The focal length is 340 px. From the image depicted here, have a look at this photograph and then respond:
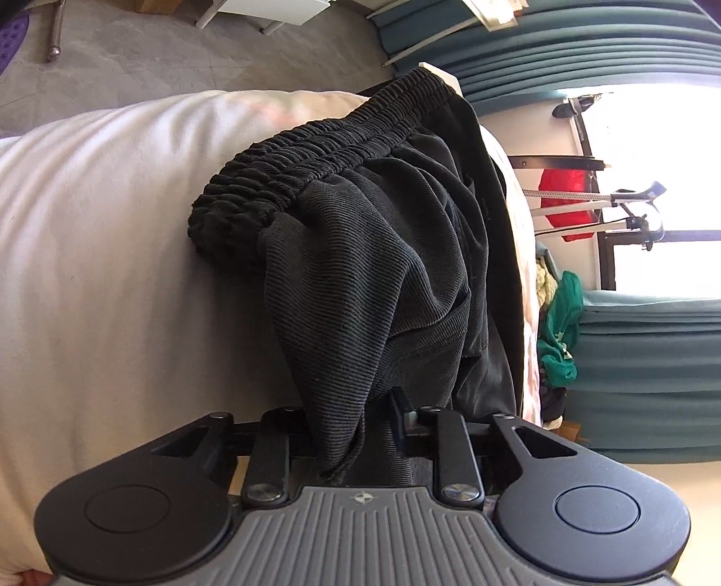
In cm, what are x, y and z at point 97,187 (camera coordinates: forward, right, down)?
(12.4, -13.8, -6.5)

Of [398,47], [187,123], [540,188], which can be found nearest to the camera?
[187,123]

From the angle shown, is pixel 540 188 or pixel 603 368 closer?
pixel 540 188

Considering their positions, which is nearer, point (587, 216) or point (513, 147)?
point (587, 216)

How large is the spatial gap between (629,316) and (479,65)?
1.542 m

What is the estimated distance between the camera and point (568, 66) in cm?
105.1

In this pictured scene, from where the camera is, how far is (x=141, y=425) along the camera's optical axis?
130 mm

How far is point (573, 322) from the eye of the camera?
157.2cm

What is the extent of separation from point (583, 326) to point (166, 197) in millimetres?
2005

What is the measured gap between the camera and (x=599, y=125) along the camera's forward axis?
1311 mm

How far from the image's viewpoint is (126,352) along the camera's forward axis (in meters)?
0.129

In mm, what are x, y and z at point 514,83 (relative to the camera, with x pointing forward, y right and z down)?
(1255, 746, -1141)

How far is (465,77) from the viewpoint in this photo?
4.490 feet

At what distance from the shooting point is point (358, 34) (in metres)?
1.317

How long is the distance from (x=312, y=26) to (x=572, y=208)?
136.8cm

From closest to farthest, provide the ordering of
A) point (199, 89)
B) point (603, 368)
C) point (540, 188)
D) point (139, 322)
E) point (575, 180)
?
1. point (139, 322)
2. point (199, 89)
3. point (575, 180)
4. point (540, 188)
5. point (603, 368)

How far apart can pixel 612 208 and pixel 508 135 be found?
2.446 feet

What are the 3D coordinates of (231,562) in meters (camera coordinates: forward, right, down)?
(0.040, -0.021, 0.041)

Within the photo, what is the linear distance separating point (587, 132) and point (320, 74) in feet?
4.738

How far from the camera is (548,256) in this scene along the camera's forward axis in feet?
4.802

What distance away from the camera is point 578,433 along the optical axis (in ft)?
5.625

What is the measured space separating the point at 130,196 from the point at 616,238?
2.070 m

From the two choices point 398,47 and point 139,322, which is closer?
point 139,322
